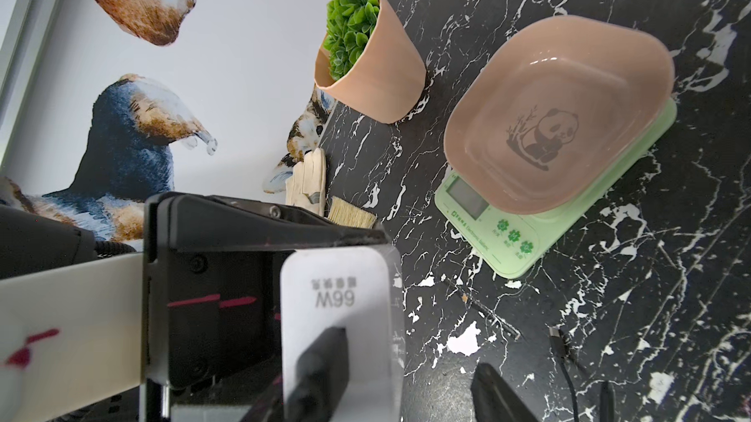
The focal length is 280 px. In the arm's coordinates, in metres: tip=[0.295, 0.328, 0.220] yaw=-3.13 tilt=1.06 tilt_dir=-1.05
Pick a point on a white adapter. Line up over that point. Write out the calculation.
White adapter: at (341, 285)
Where the gripper would land: (550, 360)
Offset right in the image ≈ 0.015 m (as if seen from straight overhead; perspective puts the point's pixel left of the landing spot)
Offset up in the image ≈ 0.023 m
Image right, in the arm's axes = (cos(yaw), sin(yaw)) = (cos(-3.13), sin(-3.13)) = (-1.000, -0.012)
Image up, in the arm's axes = (-sin(yaw), cos(yaw)) = (0.012, -1.000)
Move = offset right * image right + offset up * image up = 0.015 * (-1.000, -0.012) + 0.023 * (0.012, -1.000) = (-0.015, -0.023) m
Target = tip + move = (0.295, 0.328) + (-0.015, -0.023) = (0.280, 0.305) m
Length of the move = sqrt((-0.015)^2 + (-0.023)^2) = 0.027 m
Already lined up (within 0.02 m)? 0.027 >= 0.02, so no
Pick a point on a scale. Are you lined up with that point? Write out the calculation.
Scale: at (511, 240)
Where the gripper would land: (550, 360)
Offset right in the image ≈ -0.010 m
Offset up in the image ≈ 0.096 m
Image right, in the arm's axes = (cos(yaw), sin(yaw)) = (cos(-3.13), sin(-3.13)) = (-1.000, -0.012)
Image up, in the arm's axes = (-sin(yaw), cos(yaw)) = (0.012, -1.000)
Move = offset right * image right + offset up * image up = -0.010 * (-1.000, -0.012) + 0.096 * (0.012, -1.000) = (0.011, -0.096) m
Target = tip + move = (0.295, 0.328) + (0.011, -0.096) = (0.306, 0.232) m
Length of the move = sqrt(0.011^2 + (-0.096)^2) = 0.097 m
Lined up (within 0.02 m)? 0.097 >= 0.02, so no
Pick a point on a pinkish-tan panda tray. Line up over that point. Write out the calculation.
Pinkish-tan panda tray: at (569, 92)
Where the gripper would land: (550, 360)
Offset right in the image ≈ 0.065 m
Offset up in the image ≈ 0.200 m
Image right, in the arm's axes = (cos(yaw), sin(yaw)) = (cos(-3.13), sin(-3.13)) = (-1.000, -0.012)
Image up, in the arm's axes = (-sin(yaw), cos(yaw)) = (0.012, -1.000)
Move = offset right * image right + offset up * image up = 0.065 * (-1.000, -0.012) + 0.200 * (0.012, -1.000) = (-0.063, -0.201) m
Target = tip + move = (0.295, 0.328) + (-0.063, -0.201) = (0.232, 0.127) m
Length of the move = sqrt((-0.063)^2 + (-0.201)^2) = 0.211 m
Already lined up (within 0.02 m)? 0.211 >= 0.02, so no
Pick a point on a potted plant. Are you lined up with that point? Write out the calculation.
Potted plant: at (369, 64)
Where the gripper would land: (550, 360)
Offset right in the image ≈ -0.112 m
Offset up in the image ≈ 0.303 m
Image right, in the arm's axes = (cos(yaw), sin(yaw)) = (cos(-3.13), sin(-3.13)) = (-1.000, -0.012)
Image up, in the arm's axes = (-sin(yaw), cos(yaw)) = (0.012, -1.000)
Move = offset right * image right + offset up * image up = -0.112 * (-1.000, -0.012) + 0.303 * (0.012, -1.000) = (0.116, -0.302) m
Target = tip + move = (0.295, 0.328) + (0.116, -0.302) = (0.411, 0.026) m
Length of the move = sqrt(0.116^2 + (-0.302)^2) = 0.324 m
Lined up (within 0.02 m)? 0.324 >= 0.02, so no
